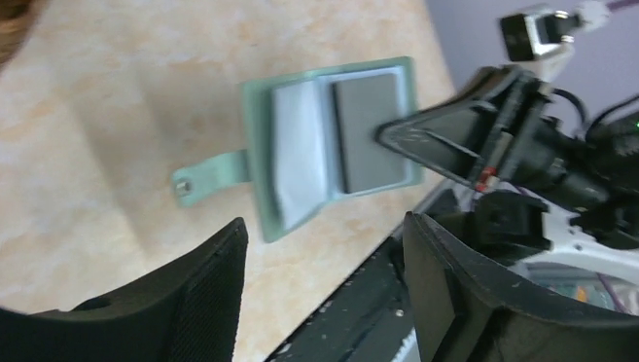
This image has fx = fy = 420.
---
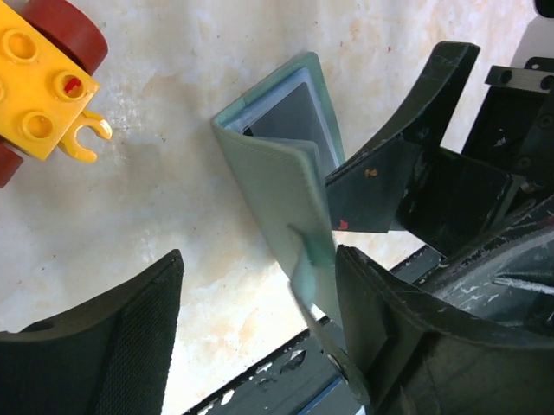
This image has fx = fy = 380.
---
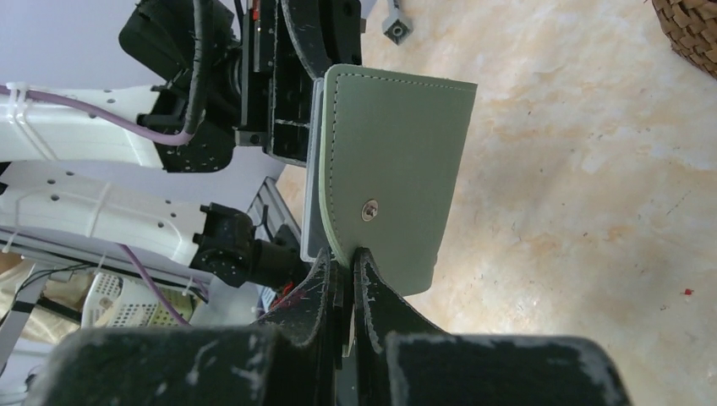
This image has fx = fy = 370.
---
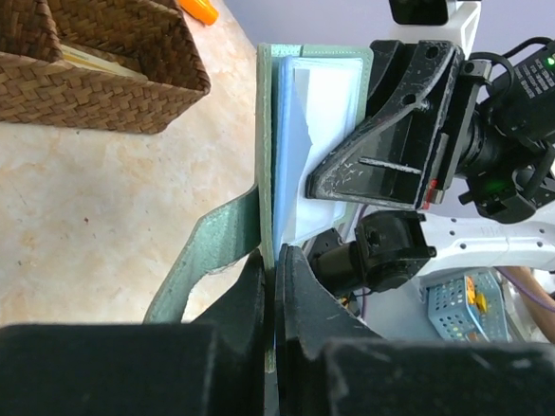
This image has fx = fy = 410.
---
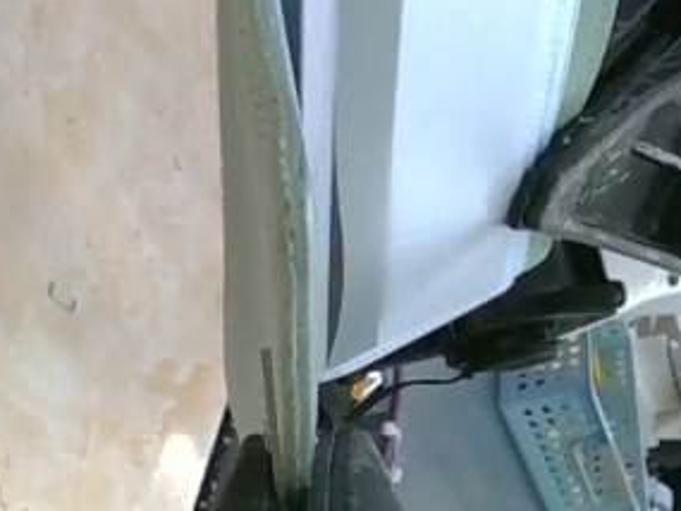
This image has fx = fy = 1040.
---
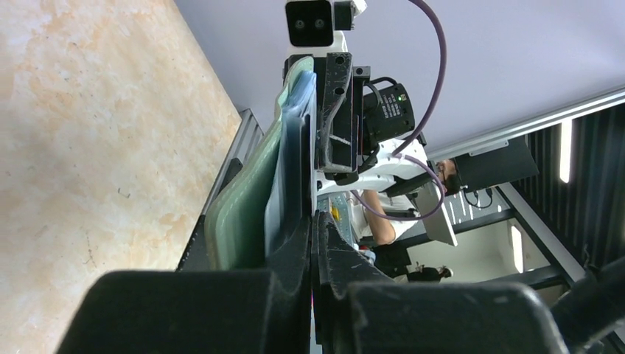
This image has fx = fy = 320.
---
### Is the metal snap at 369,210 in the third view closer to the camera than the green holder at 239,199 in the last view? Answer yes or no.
No

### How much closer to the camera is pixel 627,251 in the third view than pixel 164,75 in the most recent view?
26.3 centimeters

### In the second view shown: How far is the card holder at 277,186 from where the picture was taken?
16.1 centimeters

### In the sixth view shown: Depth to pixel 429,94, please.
76.3 centimeters

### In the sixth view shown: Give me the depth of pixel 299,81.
15.0 centimeters

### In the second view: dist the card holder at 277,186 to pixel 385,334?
8.2 centimeters

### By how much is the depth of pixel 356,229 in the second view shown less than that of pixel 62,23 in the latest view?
13.8 centimeters

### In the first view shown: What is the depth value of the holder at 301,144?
27.3 centimeters

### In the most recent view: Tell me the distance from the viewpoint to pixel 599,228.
316.8 centimeters

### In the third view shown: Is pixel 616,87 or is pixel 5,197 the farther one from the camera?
Pixel 5,197

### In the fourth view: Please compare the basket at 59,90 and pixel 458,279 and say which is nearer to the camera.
The basket at 59,90

